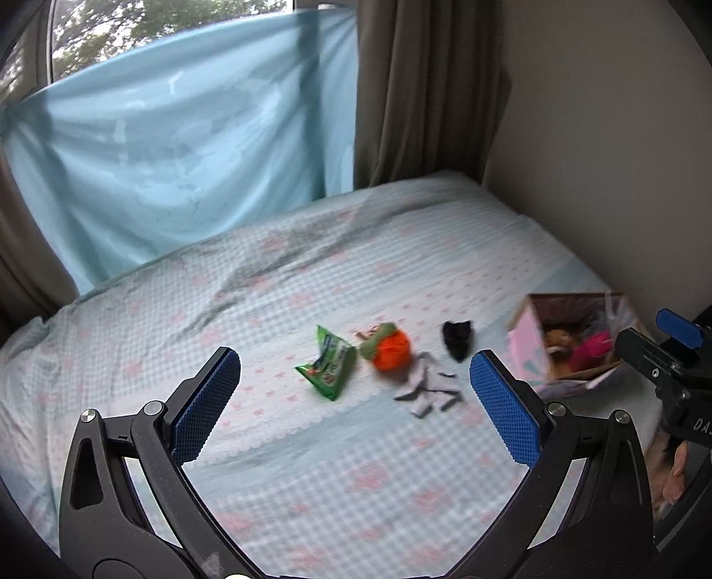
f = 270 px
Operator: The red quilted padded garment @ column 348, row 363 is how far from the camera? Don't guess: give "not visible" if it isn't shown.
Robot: not visible
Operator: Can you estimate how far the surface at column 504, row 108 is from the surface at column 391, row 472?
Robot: about 115.4 cm
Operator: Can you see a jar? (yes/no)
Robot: no
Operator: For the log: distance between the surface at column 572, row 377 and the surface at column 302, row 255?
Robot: about 59.6 cm
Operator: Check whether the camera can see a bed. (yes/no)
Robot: yes
